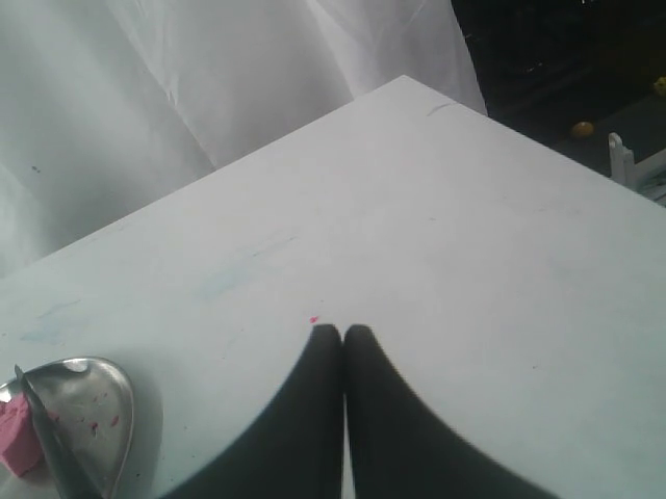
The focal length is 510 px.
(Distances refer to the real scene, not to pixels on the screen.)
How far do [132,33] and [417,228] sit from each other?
0.472 metres

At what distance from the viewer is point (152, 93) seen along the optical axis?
0.714m

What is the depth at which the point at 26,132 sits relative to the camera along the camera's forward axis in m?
0.701

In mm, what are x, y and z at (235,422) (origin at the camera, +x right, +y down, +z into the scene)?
(-65, 135, 352)

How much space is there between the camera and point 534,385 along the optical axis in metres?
0.294

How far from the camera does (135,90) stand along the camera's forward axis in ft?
2.319

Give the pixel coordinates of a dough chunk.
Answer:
[13, 438]

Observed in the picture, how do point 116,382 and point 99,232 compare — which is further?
point 99,232

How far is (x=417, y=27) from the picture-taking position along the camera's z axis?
746 mm

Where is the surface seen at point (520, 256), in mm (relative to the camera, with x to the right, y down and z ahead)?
(140, 23, 380)

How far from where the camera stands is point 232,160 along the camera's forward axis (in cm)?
78.6

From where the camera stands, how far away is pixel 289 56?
73.3 centimetres

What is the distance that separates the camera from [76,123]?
70.9cm

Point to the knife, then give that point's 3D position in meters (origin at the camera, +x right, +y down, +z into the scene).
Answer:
(47, 438), at (-0.205, 0.153, 0.373)

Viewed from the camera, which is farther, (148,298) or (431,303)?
(148,298)

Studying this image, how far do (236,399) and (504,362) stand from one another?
0.186 metres

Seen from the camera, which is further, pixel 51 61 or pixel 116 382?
pixel 51 61

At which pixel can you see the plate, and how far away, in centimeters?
(99,399), 41.2 centimeters

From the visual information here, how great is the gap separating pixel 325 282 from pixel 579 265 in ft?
0.645

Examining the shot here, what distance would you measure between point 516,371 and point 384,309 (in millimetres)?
111
